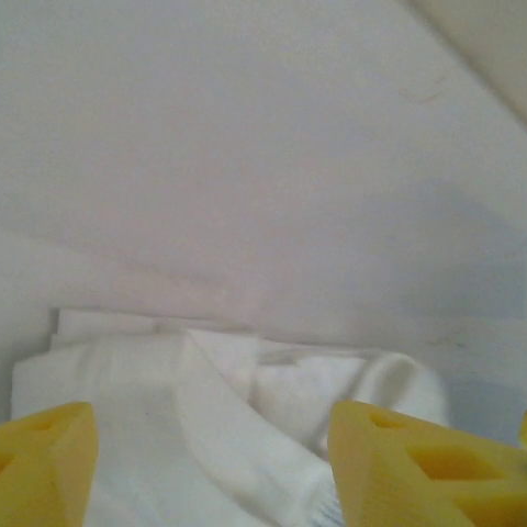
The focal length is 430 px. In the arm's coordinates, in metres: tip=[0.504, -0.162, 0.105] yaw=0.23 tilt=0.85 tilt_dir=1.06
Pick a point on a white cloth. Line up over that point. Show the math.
White cloth: at (172, 383)
Spot straight below the gripper: (101, 390)
Error right in the picture ≈ 0.026 m
Error up in the picture ≈ 0.000 m
Picture right, in the arm's axes = (cos(yaw), sin(yaw)) = (cos(0.23), sin(0.23)) = (0.974, 0.228)
Picture up, in the arm's axes = (-sin(yaw), cos(yaw)) = (-0.228, 0.974)
Move = error right × picture right + error up × picture up = 0.026 × (0.974, 0.228) + 0.000 × (-0.228, 0.974) = (0.025, 0.006) m
New position = tip + move = (0.504, -0.162) + (0.025, 0.006) = (0.529, -0.156) m
Distance to move = √(0.025² + 0.006²) = 0.026 m
Lined up before moving (within 0.02 m)? 0.026 ≥ 0.02, so no
